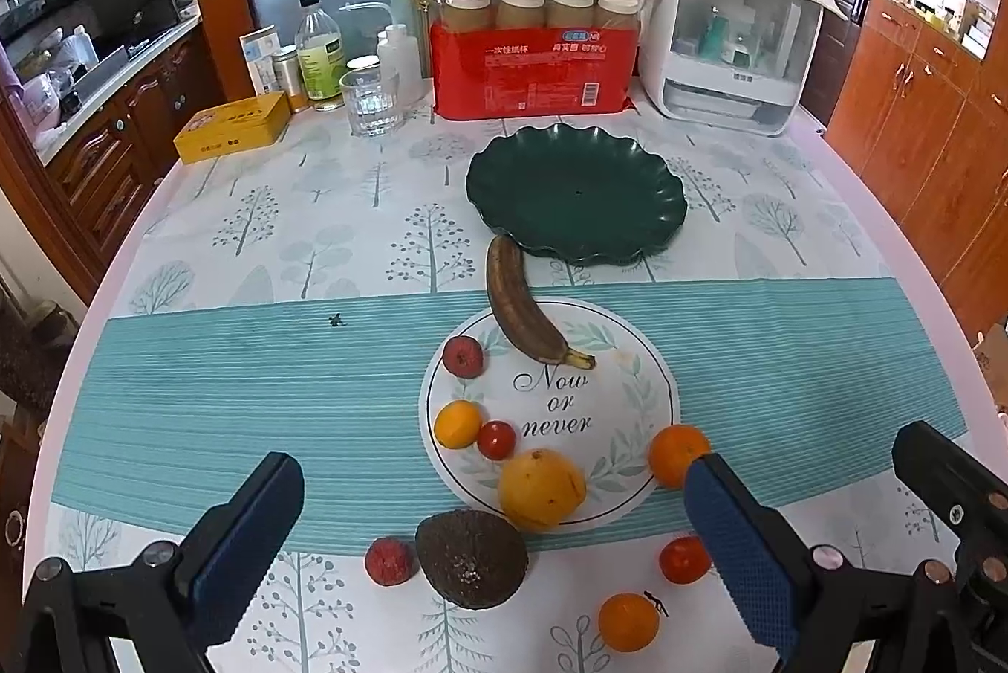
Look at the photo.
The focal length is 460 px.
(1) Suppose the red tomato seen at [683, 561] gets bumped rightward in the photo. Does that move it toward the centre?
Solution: no
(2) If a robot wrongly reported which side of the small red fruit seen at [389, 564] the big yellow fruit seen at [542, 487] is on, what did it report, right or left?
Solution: left
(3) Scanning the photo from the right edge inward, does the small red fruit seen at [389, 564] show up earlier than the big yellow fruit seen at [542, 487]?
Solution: no
